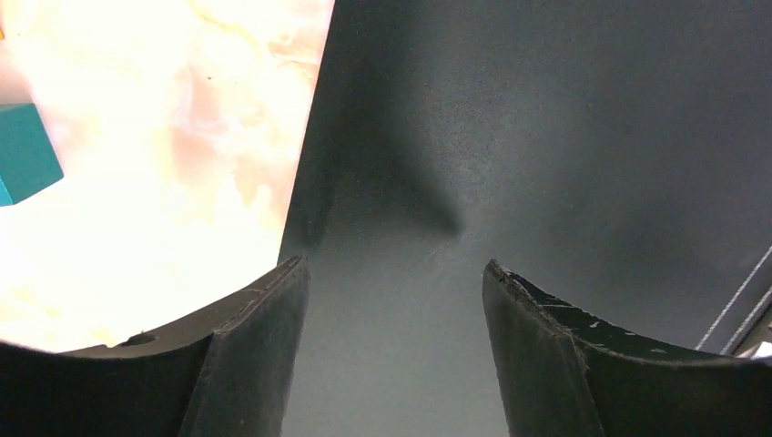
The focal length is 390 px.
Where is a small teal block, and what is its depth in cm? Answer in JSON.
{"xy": [30, 168], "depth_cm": 11.9}
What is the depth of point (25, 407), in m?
0.04
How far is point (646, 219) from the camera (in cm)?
17.7
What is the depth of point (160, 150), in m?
0.14
